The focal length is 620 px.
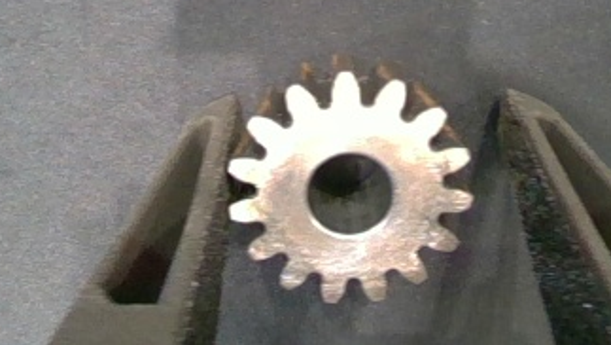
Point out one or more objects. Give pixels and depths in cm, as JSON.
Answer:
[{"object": "larger gear", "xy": [349, 186], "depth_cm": 11.8}]

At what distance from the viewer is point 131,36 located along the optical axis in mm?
120

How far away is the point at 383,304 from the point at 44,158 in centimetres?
8.0

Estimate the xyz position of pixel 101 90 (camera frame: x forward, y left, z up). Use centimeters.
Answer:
(12.4, 4.1, 1.7)

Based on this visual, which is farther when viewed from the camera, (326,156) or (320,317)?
(320,317)

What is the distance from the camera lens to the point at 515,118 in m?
0.108

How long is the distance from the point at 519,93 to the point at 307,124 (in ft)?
0.150

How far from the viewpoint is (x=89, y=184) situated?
131 millimetres

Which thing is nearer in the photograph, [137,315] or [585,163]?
[137,315]

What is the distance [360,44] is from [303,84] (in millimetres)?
18

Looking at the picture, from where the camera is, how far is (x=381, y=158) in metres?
0.101

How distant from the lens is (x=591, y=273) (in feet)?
0.265

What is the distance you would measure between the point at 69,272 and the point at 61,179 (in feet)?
0.072

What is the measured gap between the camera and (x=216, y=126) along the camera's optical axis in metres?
0.107

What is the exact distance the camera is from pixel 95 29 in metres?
0.120

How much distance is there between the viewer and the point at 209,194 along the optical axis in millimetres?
93

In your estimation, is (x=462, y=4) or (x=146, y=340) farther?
(x=462, y=4)

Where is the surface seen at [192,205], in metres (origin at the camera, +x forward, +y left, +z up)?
(0.094, 0.017, -0.005)
